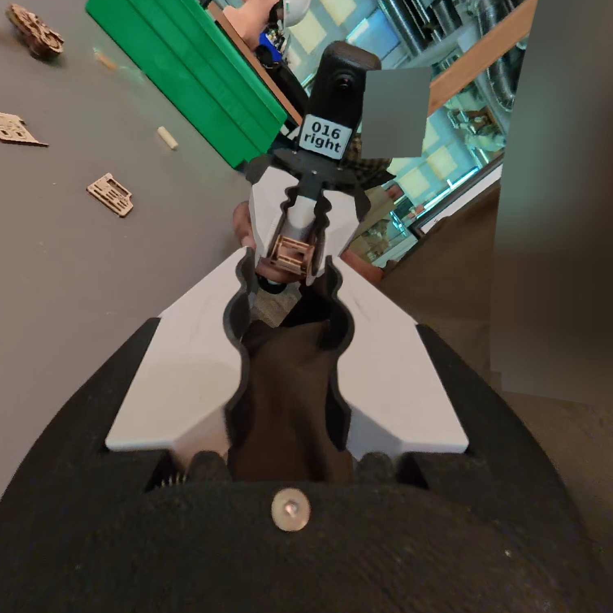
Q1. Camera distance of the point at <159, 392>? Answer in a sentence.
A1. Its depth is about 73 millimeters.

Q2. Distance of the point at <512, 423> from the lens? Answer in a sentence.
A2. Its depth is about 70 millimeters.

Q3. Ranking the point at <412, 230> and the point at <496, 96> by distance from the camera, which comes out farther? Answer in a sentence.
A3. That's the point at <496, 96>.

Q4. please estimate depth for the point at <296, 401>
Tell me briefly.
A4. 242 millimeters.

